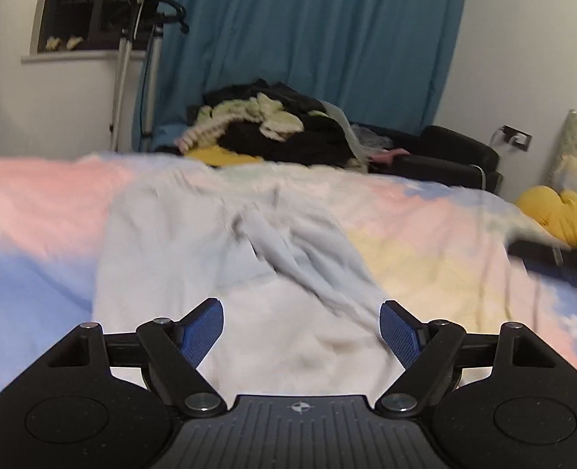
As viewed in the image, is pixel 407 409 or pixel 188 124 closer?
pixel 407 409

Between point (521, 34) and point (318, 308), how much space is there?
5.958 ft

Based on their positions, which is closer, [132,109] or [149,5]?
[149,5]

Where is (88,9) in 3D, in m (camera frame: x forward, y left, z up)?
(1.186, 1.041, 1.137)

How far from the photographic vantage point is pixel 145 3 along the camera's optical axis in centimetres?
98.0

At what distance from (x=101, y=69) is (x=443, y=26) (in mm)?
1943

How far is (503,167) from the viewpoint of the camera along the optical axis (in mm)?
1437

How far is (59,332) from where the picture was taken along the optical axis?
238 mm

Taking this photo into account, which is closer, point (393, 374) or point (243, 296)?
point (393, 374)

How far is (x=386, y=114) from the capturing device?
1826 millimetres

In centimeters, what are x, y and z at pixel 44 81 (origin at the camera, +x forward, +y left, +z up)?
(119.2, 121.8, 74.0)

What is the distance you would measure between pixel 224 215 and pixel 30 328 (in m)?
0.319

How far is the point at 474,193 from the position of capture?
871mm

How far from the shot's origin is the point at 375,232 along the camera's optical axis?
55.0 cm

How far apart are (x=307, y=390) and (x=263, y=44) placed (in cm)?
161.0

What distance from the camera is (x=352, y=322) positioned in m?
0.318

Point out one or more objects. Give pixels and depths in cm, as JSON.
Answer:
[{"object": "yellow pillow", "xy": [572, 217], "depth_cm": 79.2}]

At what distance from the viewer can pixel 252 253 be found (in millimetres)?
392
